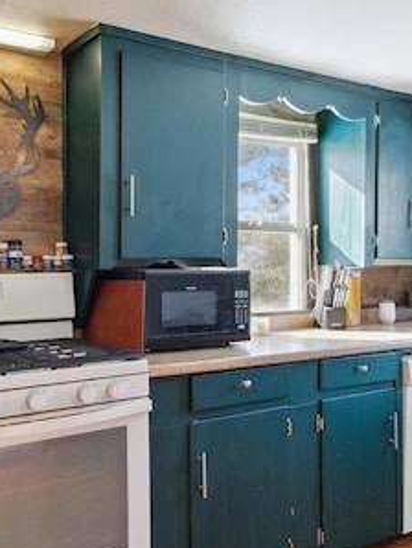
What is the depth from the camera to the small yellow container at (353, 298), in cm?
336.7
